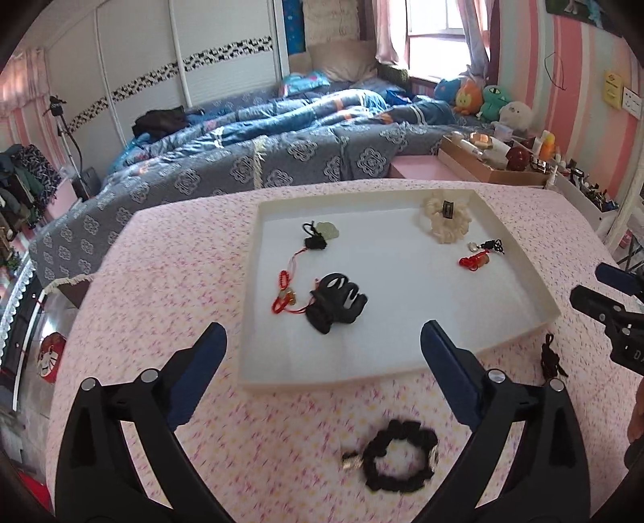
Question: how far the spot at pixel x=515, y=125 from the spot at pixel x=289, y=270
(in centimetres)
Answer: I'd say 110.2 centimeters.

Question: how far the spot at pixel x=283, y=245 from the spot at pixel x=358, y=332
(in centimetres)
Answer: I'd say 14.7 centimeters.

Question: how far the spot at pixel x=334, y=43 from the spot at pixel x=131, y=374
(in centimetres)
Answer: I'd say 273.2 centimeters.

Question: Check whether the distance from the camera to the spot at pixel x=334, y=43 exceeds 90 centimeters.
Answer: yes

